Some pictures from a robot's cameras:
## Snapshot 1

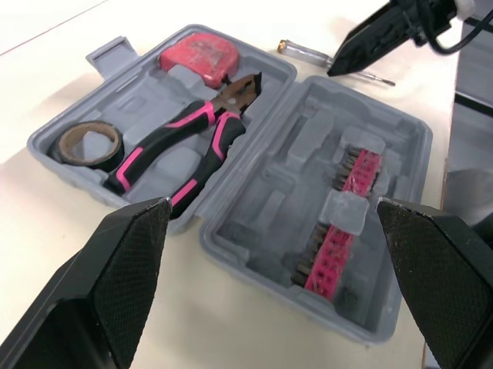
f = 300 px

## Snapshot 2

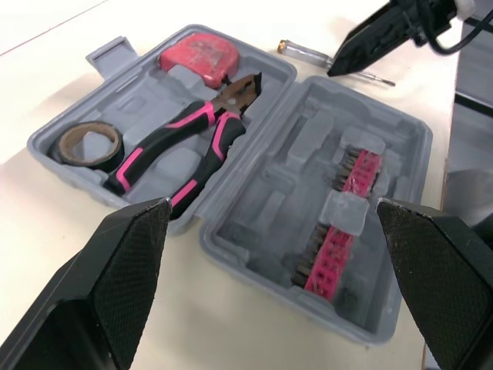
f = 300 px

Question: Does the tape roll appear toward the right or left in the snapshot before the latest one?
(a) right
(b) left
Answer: (b) left

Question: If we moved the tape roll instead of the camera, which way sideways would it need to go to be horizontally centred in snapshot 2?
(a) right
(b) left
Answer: (a) right

